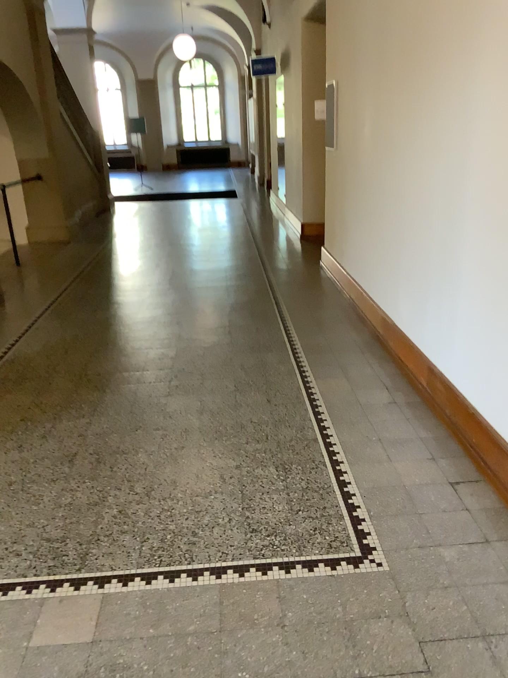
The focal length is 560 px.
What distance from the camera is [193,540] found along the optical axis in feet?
7.16

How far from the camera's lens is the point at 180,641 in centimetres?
175

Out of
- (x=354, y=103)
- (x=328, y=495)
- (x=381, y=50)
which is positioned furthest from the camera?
(x=354, y=103)

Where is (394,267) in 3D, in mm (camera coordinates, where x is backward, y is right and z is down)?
(-3738, 938, -425)

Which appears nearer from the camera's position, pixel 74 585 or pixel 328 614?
pixel 328 614

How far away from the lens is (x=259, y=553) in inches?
82.6

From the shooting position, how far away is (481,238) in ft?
8.05

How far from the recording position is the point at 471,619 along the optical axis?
1.78 metres

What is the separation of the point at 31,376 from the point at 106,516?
5.70 ft

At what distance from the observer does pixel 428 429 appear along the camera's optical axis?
9.48ft

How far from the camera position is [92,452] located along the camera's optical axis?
2.82m

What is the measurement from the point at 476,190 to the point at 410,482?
4.30 feet

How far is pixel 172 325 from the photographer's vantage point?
4.59m

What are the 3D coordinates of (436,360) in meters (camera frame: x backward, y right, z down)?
(-3.11, 1.01, 0.16)

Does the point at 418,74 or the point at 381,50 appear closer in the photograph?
the point at 418,74

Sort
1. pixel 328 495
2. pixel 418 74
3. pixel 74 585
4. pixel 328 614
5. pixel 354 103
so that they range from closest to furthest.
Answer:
pixel 328 614, pixel 74 585, pixel 328 495, pixel 418 74, pixel 354 103

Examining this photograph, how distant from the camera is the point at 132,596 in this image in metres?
1.93

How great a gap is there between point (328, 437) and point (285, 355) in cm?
113

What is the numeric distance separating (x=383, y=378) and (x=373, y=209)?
1390mm

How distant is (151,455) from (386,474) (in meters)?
1.13

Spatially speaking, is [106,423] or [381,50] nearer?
[106,423]

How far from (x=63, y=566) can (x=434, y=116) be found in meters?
2.68

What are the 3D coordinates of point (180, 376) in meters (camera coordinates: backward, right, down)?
(-3.67, -0.47, 0.29)
